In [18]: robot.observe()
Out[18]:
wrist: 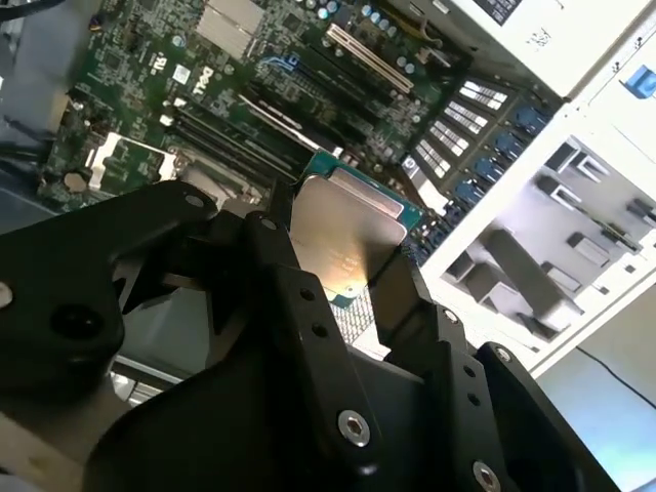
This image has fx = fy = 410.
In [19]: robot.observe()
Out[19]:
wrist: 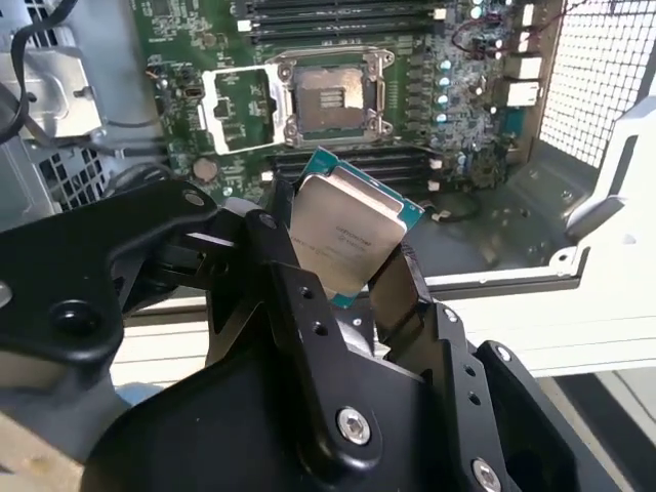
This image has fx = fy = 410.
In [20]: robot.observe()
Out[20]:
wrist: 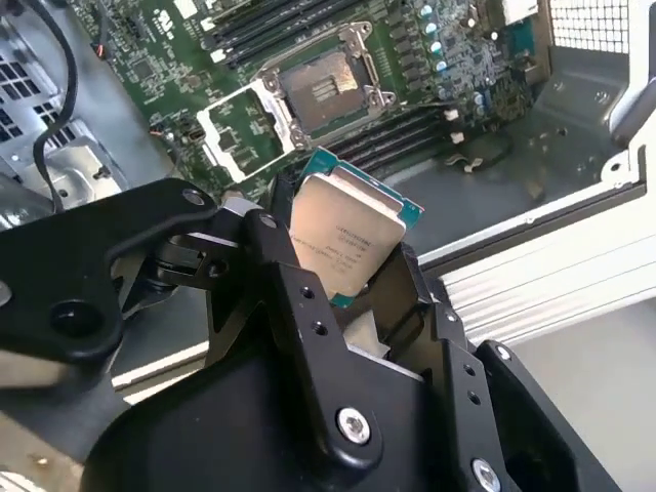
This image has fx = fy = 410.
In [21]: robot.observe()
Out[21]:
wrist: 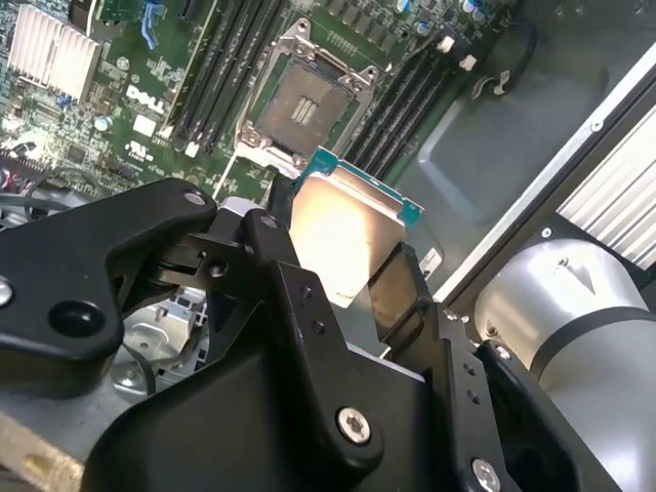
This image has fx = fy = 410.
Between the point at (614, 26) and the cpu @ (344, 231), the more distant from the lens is the point at (614, 26).
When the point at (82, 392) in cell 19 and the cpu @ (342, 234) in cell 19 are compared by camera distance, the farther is the cpu @ (342, 234) in cell 19.
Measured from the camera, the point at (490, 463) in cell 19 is 2.7 inches away.
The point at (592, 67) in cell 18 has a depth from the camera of 8.8 inches.
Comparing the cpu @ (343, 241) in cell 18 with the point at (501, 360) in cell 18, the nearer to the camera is the point at (501, 360) in cell 18.
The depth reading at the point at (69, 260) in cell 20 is 2.7 inches.
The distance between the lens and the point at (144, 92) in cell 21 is 11.1 inches.
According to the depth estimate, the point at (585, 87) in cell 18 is 8.9 inches from the camera.
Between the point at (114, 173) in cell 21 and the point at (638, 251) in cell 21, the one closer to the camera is the point at (114, 173) in cell 21.
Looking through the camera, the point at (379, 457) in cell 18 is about 2.4 inches away.
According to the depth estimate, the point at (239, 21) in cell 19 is 11.3 inches from the camera.
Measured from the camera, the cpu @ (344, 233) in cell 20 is 5.6 inches away.
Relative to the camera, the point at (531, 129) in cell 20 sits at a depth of 12.1 inches.
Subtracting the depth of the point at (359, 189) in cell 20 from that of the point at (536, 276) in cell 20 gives 12.7 inches.
